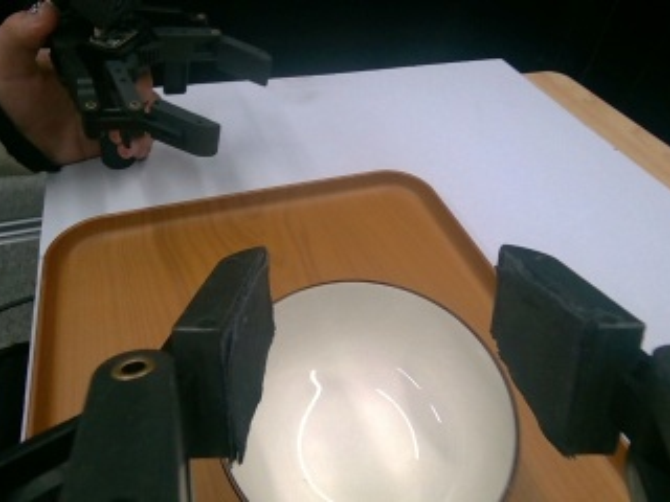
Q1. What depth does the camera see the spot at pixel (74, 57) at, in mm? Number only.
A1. 268

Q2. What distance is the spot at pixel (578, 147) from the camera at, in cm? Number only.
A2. 43.7

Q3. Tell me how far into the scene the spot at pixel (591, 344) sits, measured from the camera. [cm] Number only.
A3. 6.7

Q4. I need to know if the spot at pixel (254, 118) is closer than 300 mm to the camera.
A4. No

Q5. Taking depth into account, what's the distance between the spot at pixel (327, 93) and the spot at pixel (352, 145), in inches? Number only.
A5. 3.8

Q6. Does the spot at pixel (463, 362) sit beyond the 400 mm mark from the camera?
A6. No

